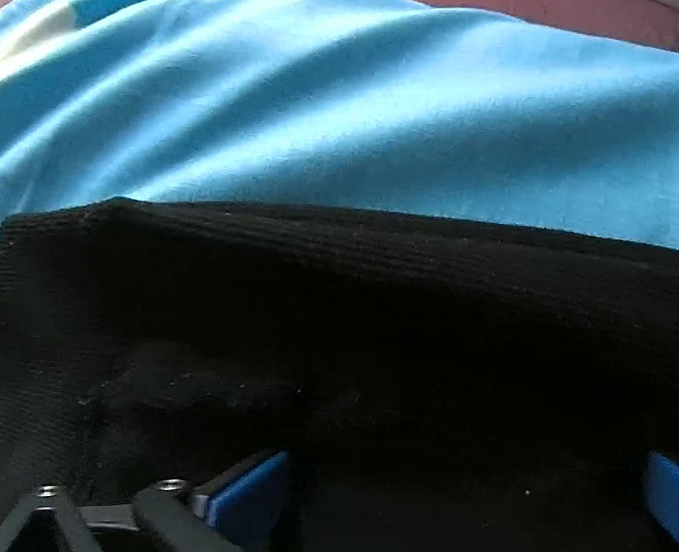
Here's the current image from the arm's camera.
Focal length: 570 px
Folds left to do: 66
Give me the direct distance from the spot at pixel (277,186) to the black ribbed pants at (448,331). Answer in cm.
8.3 centimeters
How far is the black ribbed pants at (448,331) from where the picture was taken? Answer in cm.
14.3 centimeters
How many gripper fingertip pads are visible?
Two gripper fingertip pads are visible.
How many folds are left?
66 folds
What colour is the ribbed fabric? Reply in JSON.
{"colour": "black"}
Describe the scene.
A dark ribbed piece of fabric, possibly a garment, fills the lower part of the view. Behind it lies a smooth, wrinkled blue cloth with a pale patch in the top left corner. Parts of a gripper show along the bottom and right edges.
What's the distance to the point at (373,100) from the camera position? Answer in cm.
20.9 centimeters
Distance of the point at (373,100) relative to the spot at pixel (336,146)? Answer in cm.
2.9 centimeters
